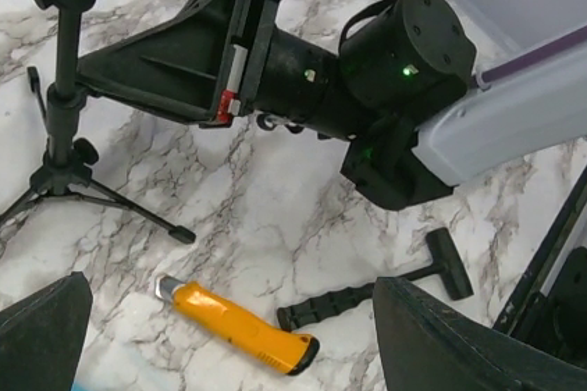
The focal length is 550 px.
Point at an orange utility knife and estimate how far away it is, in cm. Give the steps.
Pixel: (290, 352)
Edges: (156, 290), (312, 361)
Span in pixels = √((312 − 156)² + (361 − 290)²) = 171 px
Physical span ≈ 13.9 cm
Distance = focal length × physical span ÷ span in pixels = 550 × 13.9 ÷ 171 = 44.7 cm
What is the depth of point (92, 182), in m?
0.417
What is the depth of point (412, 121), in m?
0.370
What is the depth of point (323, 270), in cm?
50.2
